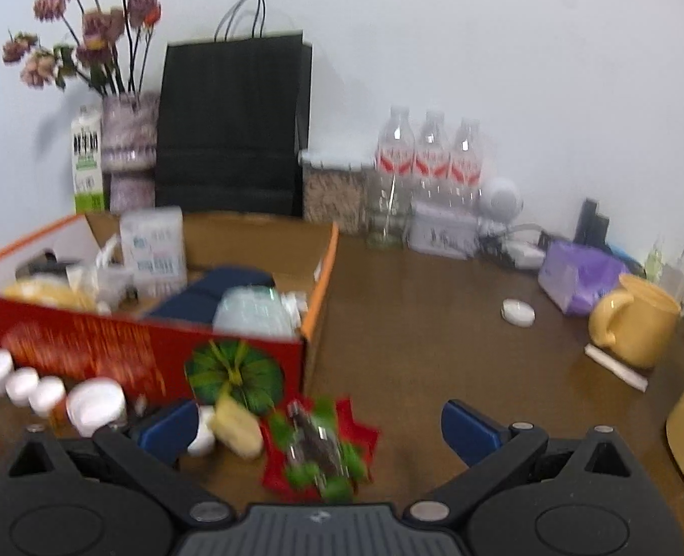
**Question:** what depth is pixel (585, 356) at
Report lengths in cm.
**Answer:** Approximately 33.9 centimeters.

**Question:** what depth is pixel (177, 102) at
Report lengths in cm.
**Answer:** Approximately 55.1 centimeters.

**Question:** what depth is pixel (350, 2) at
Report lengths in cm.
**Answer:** Approximately 55.8 centimeters.

